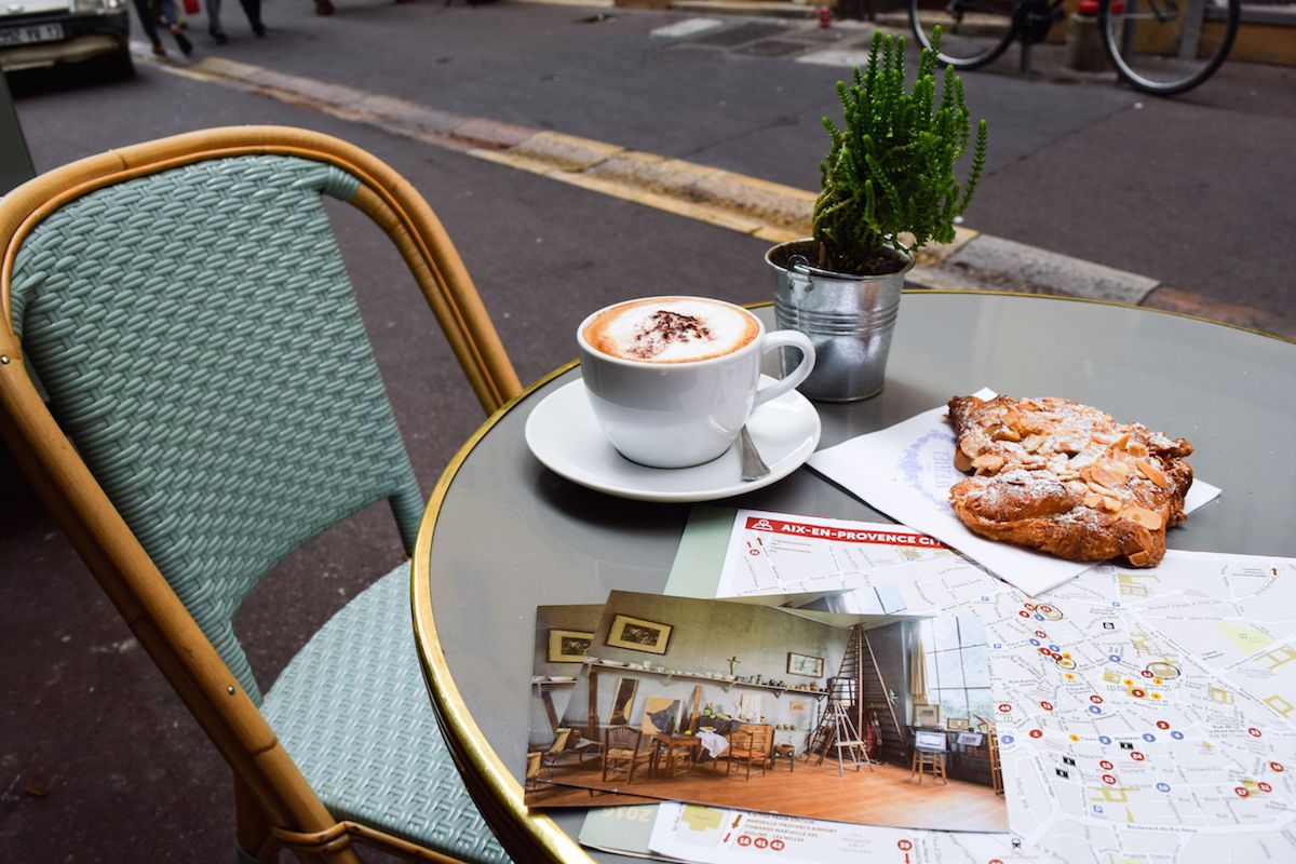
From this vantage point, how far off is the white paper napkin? 66.9 cm
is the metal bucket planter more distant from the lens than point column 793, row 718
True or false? true
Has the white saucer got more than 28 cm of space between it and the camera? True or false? true
